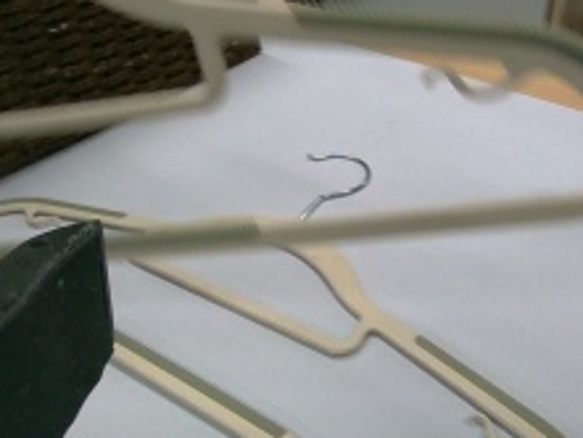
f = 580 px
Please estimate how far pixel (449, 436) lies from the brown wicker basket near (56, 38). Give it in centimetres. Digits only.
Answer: 36.3
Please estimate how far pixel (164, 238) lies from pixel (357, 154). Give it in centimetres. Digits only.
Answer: 14.8
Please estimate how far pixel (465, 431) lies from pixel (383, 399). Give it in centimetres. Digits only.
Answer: 3.7
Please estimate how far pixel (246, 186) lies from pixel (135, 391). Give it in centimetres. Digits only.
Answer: 16.2
